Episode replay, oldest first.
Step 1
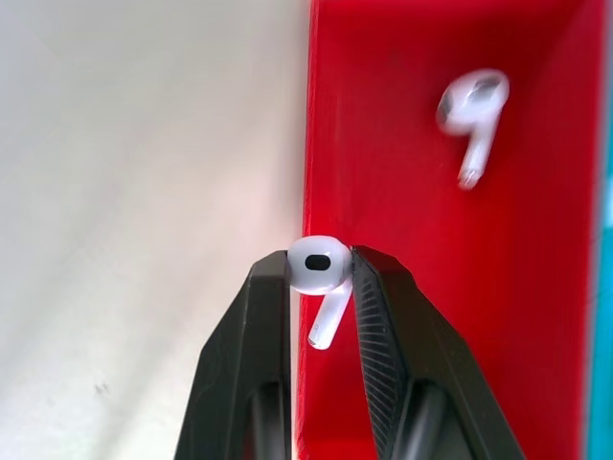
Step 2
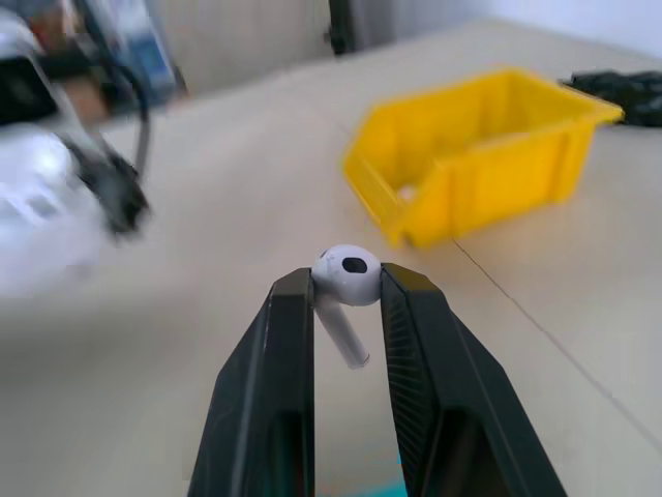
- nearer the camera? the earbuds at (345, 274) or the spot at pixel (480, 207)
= earbuds at (345, 274)
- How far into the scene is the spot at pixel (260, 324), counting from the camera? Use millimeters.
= 73
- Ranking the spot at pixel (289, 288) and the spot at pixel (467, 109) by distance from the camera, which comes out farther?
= spot at pixel (467, 109)
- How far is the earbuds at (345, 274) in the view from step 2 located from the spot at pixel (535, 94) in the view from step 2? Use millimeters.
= 330
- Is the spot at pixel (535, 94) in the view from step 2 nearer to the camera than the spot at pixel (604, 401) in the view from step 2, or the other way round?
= spot at pixel (604, 401) in the view from step 2
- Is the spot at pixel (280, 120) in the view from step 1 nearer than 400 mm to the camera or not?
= yes
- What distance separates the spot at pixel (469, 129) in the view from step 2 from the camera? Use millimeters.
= 390
